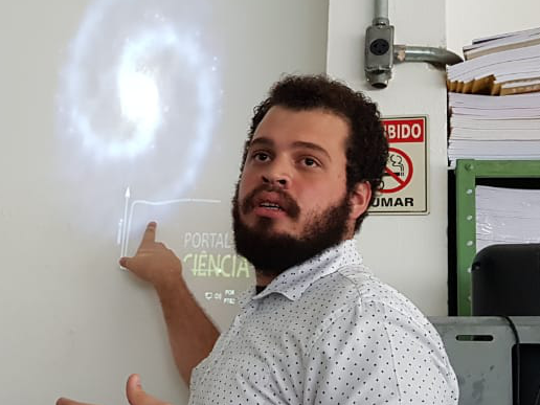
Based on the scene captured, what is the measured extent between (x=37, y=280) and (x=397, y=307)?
945mm

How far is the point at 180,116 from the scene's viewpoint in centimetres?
176

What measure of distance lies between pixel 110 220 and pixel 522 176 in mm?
782

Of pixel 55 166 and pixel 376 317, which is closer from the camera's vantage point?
pixel 376 317

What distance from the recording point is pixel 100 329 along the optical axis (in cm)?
167

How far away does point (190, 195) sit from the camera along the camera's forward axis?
1712mm

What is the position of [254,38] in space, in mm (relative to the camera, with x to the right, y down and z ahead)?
(-34, -339, 1783)

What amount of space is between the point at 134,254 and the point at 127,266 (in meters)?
0.03

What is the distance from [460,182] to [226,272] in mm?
467

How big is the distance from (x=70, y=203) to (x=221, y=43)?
0.46 metres

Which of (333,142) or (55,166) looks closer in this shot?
(333,142)

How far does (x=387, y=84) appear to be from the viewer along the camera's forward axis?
1613mm

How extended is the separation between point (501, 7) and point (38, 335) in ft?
3.81

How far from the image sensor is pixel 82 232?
172 cm

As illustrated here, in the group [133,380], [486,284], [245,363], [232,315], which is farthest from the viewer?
[232,315]

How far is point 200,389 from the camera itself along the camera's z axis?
114 centimetres

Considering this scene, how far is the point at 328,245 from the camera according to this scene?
119 cm

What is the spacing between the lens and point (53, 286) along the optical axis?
1707mm

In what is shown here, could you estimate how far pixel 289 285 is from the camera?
1159 mm

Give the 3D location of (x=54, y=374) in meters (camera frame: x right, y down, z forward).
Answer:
(-0.43, 0.35, 1.66)

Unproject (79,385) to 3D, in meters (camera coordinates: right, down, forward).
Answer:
(-0.38, 0.37, 1.65)

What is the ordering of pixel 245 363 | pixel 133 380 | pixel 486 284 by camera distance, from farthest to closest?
pixel 486 284 → pixel 245 363 → pixel 133 380

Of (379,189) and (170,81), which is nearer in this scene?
(379,189)
